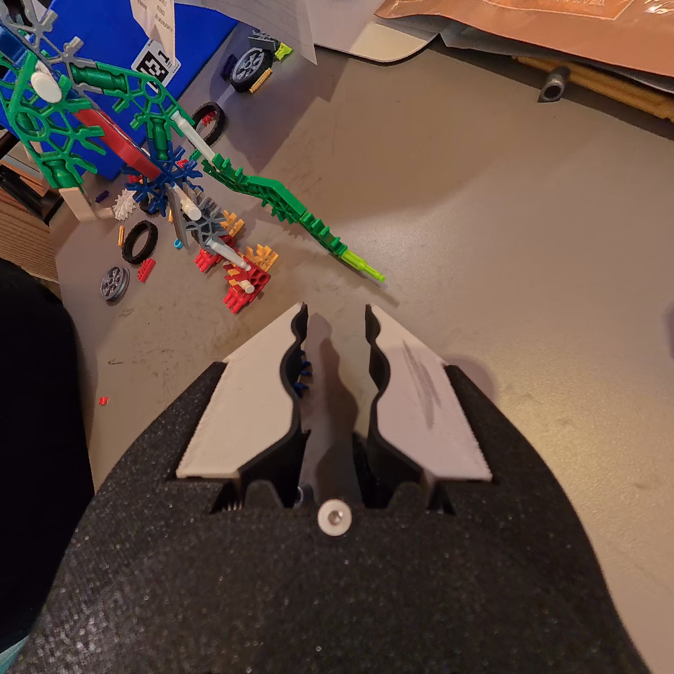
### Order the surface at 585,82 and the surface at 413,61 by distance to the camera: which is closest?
The surface at 585,82

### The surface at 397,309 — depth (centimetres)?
~15.0cm

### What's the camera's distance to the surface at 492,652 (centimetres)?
~3.8cm

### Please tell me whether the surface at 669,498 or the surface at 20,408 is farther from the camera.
The surface at 20,408

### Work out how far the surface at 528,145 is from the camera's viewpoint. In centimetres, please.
~14.0cm

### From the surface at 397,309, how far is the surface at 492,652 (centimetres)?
~12.6cm

